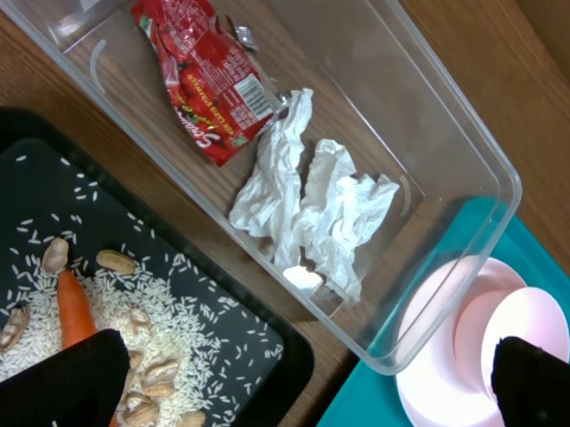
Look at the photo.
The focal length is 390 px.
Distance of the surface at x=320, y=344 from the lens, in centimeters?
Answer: 33.5 cm.
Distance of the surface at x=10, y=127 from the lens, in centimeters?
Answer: 26.5 cm.
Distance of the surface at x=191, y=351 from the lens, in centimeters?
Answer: 29.6 cm.
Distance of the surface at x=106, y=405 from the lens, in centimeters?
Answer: 8.9 cm.
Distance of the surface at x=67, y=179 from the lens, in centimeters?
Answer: 27.6 cm.
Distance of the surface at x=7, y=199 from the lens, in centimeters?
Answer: 26.5 cm.
